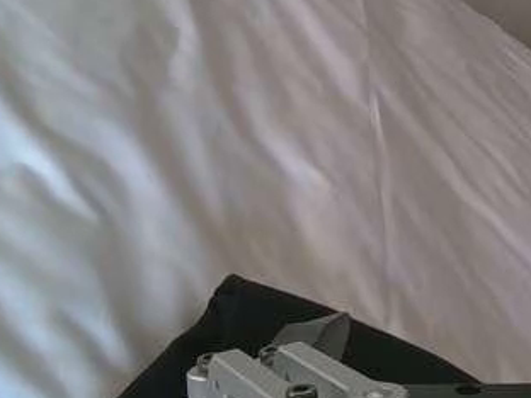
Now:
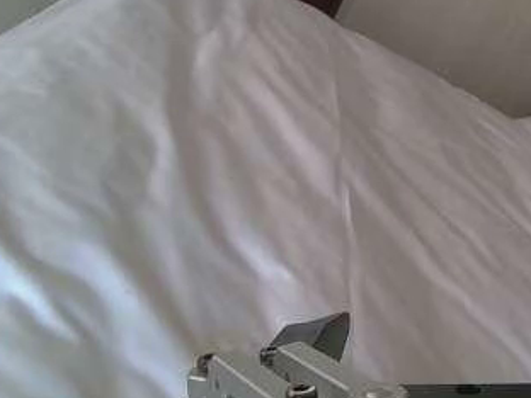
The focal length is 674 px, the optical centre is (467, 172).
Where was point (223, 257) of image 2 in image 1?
[250, 151]
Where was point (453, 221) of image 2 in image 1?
[482, 143]
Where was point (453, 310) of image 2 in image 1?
[484, 230]
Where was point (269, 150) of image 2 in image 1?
[295, 49]
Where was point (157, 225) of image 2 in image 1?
[180, 110]
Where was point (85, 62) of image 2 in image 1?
out of view
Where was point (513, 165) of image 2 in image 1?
out of view
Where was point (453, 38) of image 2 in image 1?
out of view
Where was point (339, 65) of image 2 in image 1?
out of view
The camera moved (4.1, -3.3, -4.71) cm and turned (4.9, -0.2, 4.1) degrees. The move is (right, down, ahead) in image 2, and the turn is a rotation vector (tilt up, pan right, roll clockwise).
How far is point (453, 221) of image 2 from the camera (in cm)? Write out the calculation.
Match in image 1: (482, 143)
Lens distortion: small
Corrected for the turn = (482, 143) rotated by (-4.9, 0.2, -4.1) degrees = (484, 200)
Parallax in x = 484 - 453 = 31 px
Pixels from centre = 484 - 467 = 17 px
Depth = (focal length * move right - pixels from centre * move ahead) / parallax = (674 * 4.1 - 17 * (-4.71)) / 31 = (2763.4 - (-80.07)) / 31 = 2843.47 / 31 = 91.7 cm
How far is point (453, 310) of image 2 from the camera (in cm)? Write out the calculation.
Match in image 1: (484, 230)
Lens distortion: small
Corrected for the turn = (484, 230) rotated by (-4.9, 0.2, -4.1) degrees = (493, 287)
Parallax in x = 493 - 453 = 40 px
Pixels from centre = 493 - 467 = 26 px
Depth = (focal length * move right - pixels from centre * move ahead) / parallax = (674 * 4.1 - 26 * (-4.71)) / 40 = (2763.4 - (-122.46)) / 40 = 2885.86 / 40 = 72.1 cm
